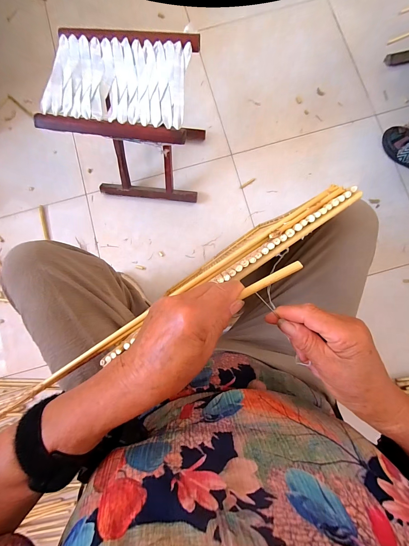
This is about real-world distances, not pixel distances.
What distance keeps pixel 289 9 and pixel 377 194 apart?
2.251 feet

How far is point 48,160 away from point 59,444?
88.6 cm

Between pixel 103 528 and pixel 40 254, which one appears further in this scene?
pixel 40 254

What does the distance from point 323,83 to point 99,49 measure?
0.68 m

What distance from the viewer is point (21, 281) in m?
0.36

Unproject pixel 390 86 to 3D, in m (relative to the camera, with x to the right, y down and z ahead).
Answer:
(0.588, -0.588, 0.788)

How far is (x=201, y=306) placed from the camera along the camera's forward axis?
0.20 meters

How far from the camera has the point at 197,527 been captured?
148 mm

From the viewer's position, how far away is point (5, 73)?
2.662ft

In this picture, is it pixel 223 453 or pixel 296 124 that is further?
pixel 296 124

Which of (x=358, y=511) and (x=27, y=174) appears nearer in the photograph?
(x=358, y=511)

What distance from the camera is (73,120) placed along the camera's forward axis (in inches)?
19.74

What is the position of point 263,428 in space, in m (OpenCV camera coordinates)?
(0.052, 0.139, 0.222)

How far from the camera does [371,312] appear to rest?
731 mm

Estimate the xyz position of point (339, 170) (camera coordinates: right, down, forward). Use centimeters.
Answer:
(41.7, -31.6, 77.2)

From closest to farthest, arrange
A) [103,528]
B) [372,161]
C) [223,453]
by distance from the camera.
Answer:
[103,528] < [223,453] < [372,161]

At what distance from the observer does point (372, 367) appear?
200 mm

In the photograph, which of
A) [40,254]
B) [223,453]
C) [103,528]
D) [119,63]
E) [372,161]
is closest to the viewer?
[103,528]

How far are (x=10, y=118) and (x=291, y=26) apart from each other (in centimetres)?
97.2

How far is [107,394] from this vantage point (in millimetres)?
193

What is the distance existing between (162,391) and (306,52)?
1.08 m

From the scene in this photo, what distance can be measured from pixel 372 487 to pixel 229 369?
6.41 inches

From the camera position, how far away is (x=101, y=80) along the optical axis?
20.41 inches
